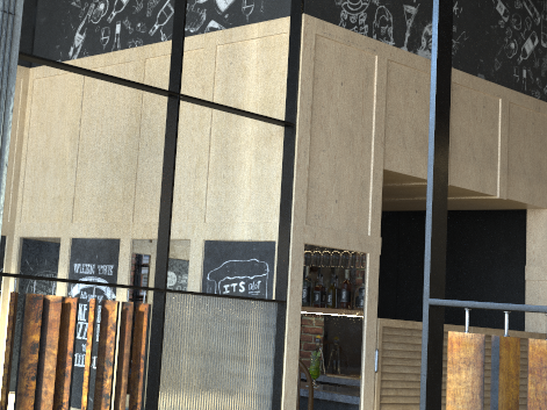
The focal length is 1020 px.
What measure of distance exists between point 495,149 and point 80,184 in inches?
76.2

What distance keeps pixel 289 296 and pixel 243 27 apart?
112cm

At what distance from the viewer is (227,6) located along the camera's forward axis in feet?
14.2

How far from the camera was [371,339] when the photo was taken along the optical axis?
428cm

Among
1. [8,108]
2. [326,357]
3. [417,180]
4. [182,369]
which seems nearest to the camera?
[8,108]

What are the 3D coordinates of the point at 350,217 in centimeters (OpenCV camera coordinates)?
(29, 5, 421)

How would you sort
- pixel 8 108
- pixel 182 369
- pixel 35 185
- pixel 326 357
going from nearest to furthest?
pixel 8 108, pixel 182 369, pixel 326 357, pixel 35 185

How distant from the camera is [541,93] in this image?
5455 mm

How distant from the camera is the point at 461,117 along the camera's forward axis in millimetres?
4859

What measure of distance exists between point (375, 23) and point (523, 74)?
121 cm

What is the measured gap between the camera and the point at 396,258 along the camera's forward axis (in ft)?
23.5

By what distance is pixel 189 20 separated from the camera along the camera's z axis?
4457mm

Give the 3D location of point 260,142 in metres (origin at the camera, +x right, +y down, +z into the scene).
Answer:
(-0.05, -0.25, 4.09)

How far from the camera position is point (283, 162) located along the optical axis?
157 inches

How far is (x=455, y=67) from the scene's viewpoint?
4863 mm

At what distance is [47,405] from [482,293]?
164 inches

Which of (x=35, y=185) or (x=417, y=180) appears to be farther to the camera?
(x=35, y=185)

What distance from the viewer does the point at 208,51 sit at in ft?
14.2

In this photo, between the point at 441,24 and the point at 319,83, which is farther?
the point at 319,83

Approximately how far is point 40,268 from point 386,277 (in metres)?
2.83

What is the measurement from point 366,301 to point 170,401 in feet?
3.58

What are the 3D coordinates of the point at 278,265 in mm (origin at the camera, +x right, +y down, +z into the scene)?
(13, 224, 3939)

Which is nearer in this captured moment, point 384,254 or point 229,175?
point 229,175
